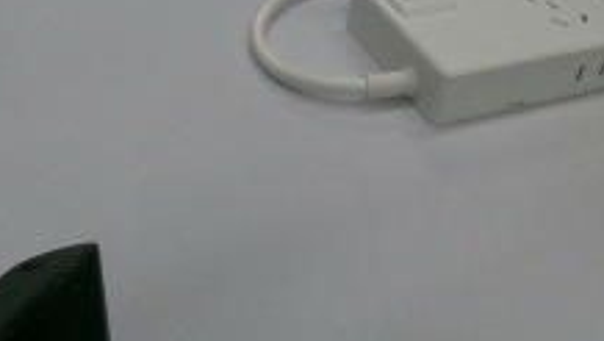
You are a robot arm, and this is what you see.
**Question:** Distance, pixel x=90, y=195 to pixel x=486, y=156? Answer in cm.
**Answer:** 14.9 cm

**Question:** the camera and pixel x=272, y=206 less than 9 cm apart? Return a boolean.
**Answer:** false

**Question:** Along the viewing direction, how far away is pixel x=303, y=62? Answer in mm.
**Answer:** 278 mm

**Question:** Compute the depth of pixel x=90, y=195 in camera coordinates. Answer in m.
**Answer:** 0.212 m

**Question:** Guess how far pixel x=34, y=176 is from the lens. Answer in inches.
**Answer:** 8.6 in

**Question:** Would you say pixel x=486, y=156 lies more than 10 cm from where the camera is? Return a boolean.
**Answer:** true

